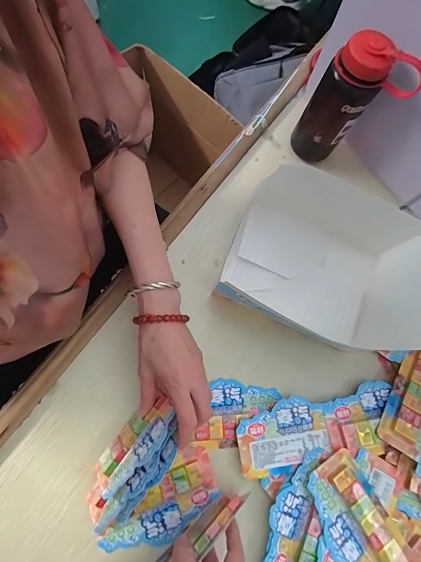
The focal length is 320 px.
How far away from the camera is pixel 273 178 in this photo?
0.410 meters

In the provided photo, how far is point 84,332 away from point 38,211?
200 mm

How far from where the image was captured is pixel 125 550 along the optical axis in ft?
1.187

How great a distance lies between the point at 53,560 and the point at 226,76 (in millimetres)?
1299

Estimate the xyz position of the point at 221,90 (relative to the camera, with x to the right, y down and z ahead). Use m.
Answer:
(0.039, -0.693, 1.153)

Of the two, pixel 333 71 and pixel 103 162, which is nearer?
pixel 103 162

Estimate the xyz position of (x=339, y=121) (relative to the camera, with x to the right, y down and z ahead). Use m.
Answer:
(0.166, -0.207, 0.417)

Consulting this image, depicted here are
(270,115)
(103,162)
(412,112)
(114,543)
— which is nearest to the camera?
(103,162)

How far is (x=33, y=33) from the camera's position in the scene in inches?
7.37

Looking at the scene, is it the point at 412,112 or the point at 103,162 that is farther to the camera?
the point at 412,112

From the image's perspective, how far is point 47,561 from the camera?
0.349 m

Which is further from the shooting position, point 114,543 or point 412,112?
point 412,112

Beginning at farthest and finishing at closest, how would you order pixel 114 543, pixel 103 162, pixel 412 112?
pixel 412 112, pixel 114 543, pixel 103 162

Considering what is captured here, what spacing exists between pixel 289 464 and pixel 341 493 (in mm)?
59

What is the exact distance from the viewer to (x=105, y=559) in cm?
35.6

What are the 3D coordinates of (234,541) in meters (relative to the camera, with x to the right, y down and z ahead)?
(0.022, 0.251, 0.317)

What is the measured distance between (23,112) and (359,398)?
1.485 feet

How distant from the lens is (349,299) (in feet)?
1.377

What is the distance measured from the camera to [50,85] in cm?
21.5

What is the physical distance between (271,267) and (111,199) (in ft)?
0.747

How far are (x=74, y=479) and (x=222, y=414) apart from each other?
0.188 m

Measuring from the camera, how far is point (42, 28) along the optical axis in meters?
0.186

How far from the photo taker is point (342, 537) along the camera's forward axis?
1.186 feet
